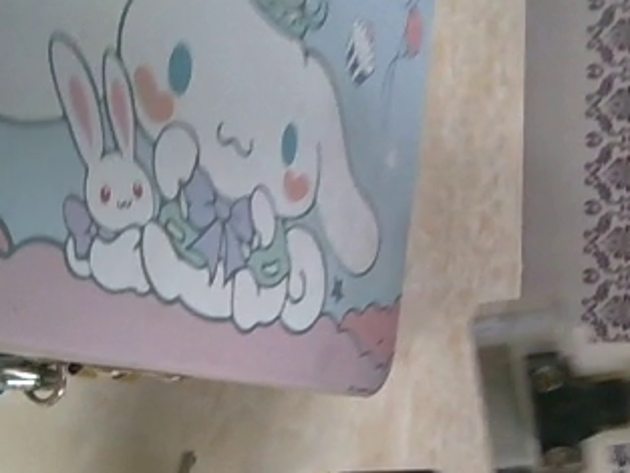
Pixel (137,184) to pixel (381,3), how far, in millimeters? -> About 98 millimeters.
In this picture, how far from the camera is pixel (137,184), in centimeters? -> About 11.6 centimeters.
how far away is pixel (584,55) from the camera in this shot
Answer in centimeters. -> About 68.5 centimeters.
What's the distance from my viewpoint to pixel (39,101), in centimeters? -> About 10.0 centimeters.
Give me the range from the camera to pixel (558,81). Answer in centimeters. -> About 69.6 centimeters.
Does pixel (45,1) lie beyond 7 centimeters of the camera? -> Yep.
